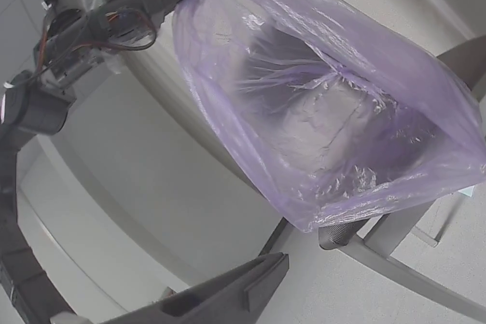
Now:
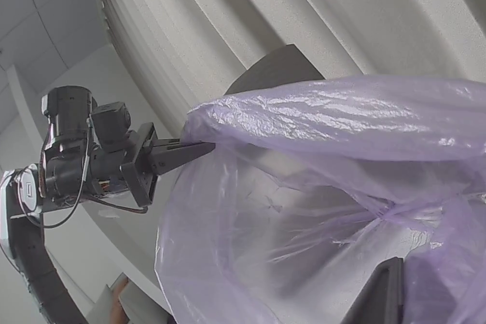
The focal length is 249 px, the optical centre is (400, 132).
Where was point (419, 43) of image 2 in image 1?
out of view
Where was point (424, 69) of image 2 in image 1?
out of view
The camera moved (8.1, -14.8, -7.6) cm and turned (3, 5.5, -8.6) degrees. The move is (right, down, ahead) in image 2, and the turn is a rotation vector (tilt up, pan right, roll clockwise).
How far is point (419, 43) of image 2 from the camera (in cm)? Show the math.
Same point in image 1: out of view, so can't triangulate
Depth ≈ 43.9 cm
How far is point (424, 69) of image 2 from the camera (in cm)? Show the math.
Same point in image 1: out of view, so can't triangulate
Depth ≈ 45.7 cm
